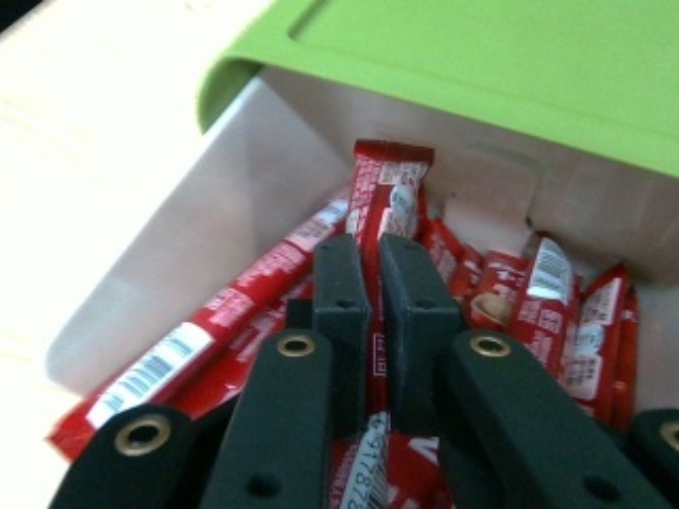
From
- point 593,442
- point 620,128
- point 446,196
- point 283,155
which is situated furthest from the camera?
point 446,196

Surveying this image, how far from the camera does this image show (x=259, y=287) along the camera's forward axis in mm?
143

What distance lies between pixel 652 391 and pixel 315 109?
138mm

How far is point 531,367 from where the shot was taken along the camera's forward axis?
0.222 ft

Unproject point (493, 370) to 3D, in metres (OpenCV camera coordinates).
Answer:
(0.022, 0.016, 0.067)

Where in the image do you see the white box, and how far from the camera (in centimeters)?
[189,202], 12.8 centimeters

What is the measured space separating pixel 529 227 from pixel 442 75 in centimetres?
9.0

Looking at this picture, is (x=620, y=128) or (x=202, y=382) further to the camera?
(x=202, y=382)

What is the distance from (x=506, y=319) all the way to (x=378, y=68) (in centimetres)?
8.7

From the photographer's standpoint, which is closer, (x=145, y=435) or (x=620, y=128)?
(x=145, y=435)

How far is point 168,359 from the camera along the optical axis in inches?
4.75

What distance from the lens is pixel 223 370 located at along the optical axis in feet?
0.422

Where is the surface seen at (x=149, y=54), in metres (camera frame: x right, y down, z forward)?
(-0.144, -0.152, 0.342)

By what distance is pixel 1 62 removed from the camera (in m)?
0.364

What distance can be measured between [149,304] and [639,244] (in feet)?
0.513

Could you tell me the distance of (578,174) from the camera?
14.4cm

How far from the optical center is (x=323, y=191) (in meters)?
0.187

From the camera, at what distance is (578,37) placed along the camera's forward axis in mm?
113
